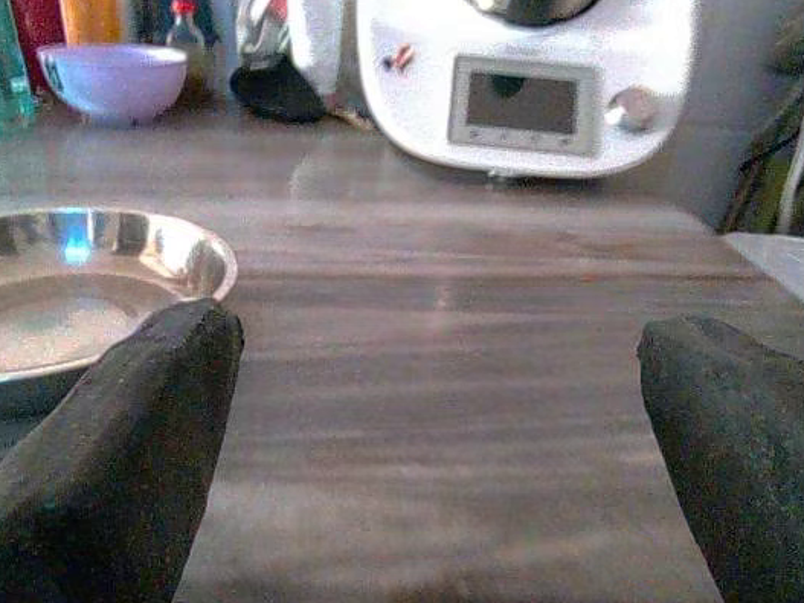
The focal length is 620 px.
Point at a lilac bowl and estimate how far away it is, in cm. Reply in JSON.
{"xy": [104, 96], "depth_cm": 58.4}
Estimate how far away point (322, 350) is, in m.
0.27
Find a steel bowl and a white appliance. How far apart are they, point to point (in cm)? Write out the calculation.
Steel bowl: pixel (12, 303), depth: about 27.0 cm
White appliance: pixel (578, 96), depth: about 51.5 cm
Offset in the image plane: about 36.9 cm
Depth offset = 51.5 - 27.0 = 24.5 cm
Distance = sqrt(offset in the image plane^2 + depth offset^2) = sqrt(36.9^2 + 24.5^2) = 44.3 cm
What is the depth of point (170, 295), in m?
0.28
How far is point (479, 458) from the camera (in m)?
0.21
